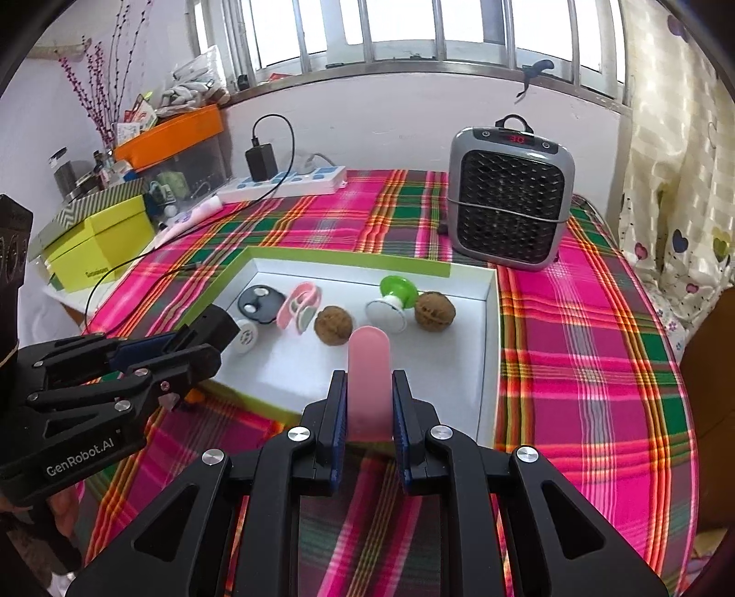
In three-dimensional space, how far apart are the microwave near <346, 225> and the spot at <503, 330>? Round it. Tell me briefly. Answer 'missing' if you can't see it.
missing

is there an orange-lidded bin here
(yes/no)
yes

